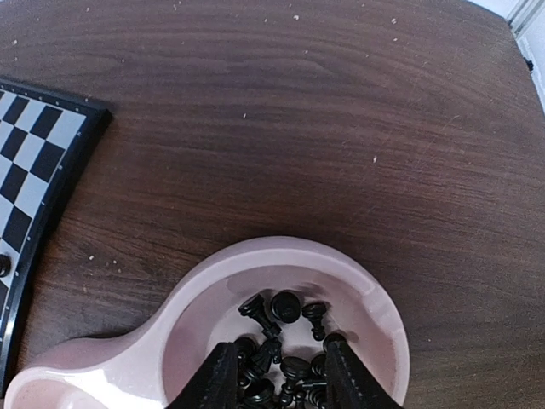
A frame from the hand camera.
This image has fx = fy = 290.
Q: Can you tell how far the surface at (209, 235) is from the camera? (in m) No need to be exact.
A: 0.19 m from the camera.
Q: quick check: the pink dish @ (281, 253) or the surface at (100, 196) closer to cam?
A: Should be the pink dish @ (281, 253).
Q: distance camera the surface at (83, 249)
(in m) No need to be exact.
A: Depth: 0.19 m.
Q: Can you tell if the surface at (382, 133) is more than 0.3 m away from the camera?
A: nope
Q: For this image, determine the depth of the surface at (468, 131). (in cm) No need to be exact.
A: 23 cm.
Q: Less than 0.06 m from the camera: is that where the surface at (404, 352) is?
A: nope
